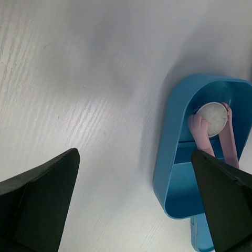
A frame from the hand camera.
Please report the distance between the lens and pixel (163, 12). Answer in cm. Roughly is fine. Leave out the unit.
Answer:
19
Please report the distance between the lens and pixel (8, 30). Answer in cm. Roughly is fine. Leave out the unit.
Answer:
17
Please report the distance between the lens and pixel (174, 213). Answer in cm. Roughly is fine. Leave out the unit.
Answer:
27
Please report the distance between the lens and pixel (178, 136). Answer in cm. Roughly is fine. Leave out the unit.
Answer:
21
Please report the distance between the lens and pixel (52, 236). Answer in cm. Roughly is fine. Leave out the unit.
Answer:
11
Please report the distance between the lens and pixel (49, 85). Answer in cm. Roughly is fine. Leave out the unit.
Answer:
19
